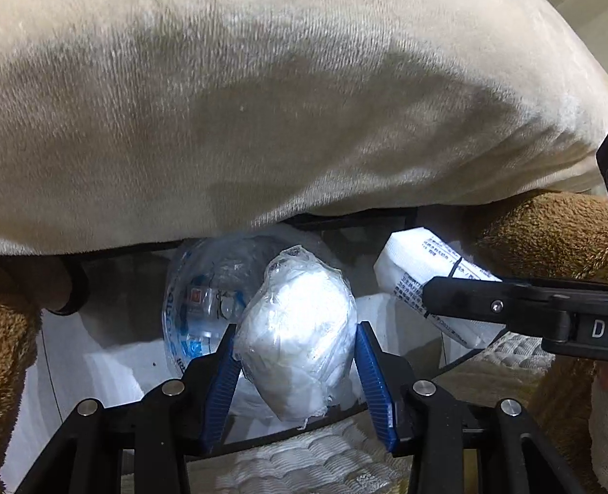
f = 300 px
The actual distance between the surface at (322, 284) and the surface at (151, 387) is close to 17.9 inches.
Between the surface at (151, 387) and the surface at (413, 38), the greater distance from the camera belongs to the surface at (151, 387).
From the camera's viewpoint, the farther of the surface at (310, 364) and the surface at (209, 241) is the surface at (209, 241).
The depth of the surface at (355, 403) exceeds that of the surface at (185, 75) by 16.3 inches.
